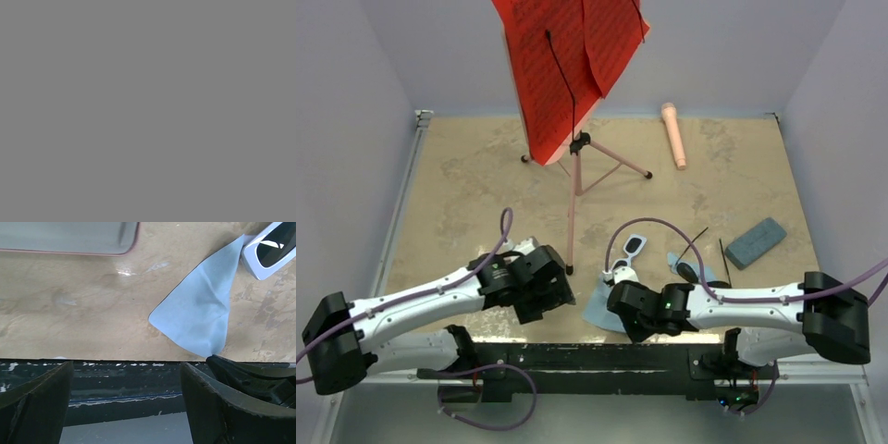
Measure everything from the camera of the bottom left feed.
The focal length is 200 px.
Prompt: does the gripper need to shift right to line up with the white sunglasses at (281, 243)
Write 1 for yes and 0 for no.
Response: 1

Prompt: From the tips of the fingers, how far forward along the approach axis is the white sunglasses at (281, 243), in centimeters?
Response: ~11.3 centimeters

